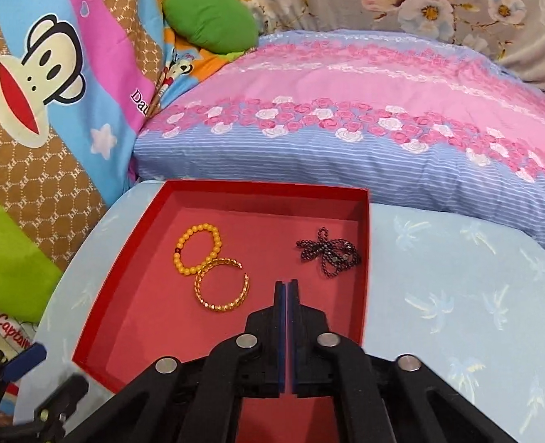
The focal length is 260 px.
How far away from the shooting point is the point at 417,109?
1.179 ft

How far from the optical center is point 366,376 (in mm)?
57

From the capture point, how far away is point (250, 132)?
0.362 m

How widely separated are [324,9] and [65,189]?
0.986 meters

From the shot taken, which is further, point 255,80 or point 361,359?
point 255,80

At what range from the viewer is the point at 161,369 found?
0.200ft

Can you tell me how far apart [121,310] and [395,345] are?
0.273 m

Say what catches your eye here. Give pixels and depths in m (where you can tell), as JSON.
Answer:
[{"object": "gold cuff bangle", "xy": [222, 284]}, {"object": "cartoon monkey quilt", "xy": [35, 92]}, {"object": "orange bead bracelet", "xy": [198, 250]}, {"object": "blue table", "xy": [452, 300], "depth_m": 0.191}, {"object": "red open box", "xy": [119, 279], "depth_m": 0.233}, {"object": "green cushion", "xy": [210, 17], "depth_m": 0.581}]

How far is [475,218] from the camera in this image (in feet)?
0.801

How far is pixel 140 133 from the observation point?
0.442 meters

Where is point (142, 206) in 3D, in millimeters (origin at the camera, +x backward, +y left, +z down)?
(-356, 197, -23)

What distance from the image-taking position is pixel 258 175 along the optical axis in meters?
0.360

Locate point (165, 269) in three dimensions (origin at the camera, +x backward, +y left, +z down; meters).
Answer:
(-0.273, 0.122, 0.054)

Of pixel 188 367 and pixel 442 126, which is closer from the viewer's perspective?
pixel 188 367

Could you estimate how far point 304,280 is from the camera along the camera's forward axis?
239mm

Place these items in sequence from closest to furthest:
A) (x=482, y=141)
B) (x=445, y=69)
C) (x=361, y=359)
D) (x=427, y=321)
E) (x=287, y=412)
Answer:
(x=361, y=359) < (x=287, y=412) < (x=427, y=321) < (x=482, y=141) < (x=445, y=69)

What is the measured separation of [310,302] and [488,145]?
1.181ft

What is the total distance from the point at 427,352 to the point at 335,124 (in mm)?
313
